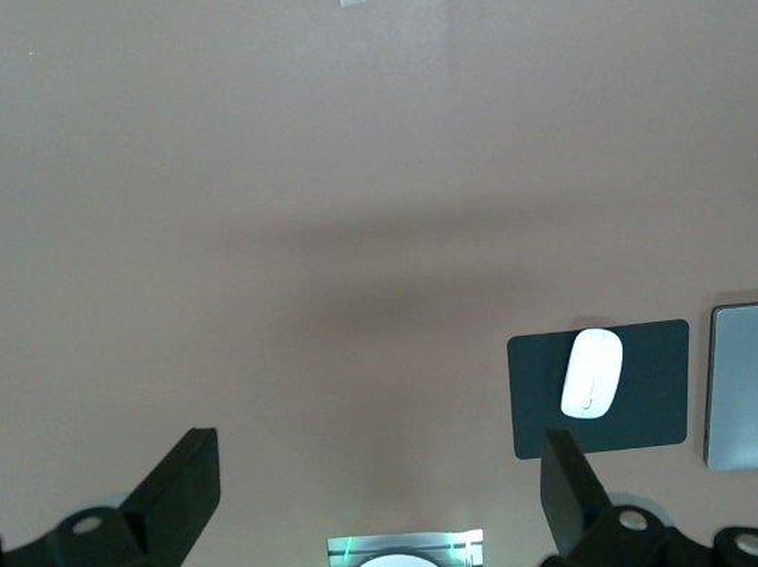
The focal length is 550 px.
Operator: Is the mouse less than 30 mm in width? Answer yes or no.
Robot: no
Operator: To be horizontally centred in the wrist-camera photo, does the mouse need to move right or left?
Robot: left
